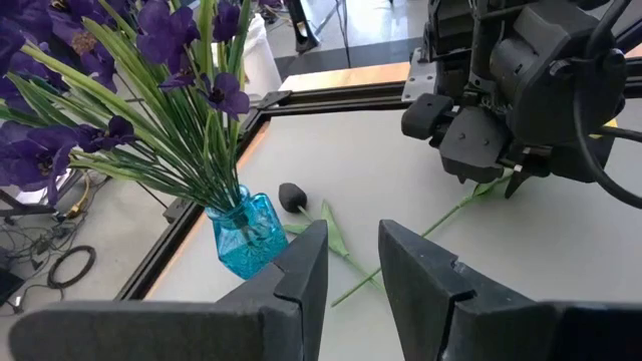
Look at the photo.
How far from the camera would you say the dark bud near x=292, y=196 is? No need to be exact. The depth is 44 cm.
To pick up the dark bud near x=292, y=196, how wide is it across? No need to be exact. I'd put it at 4 cm.
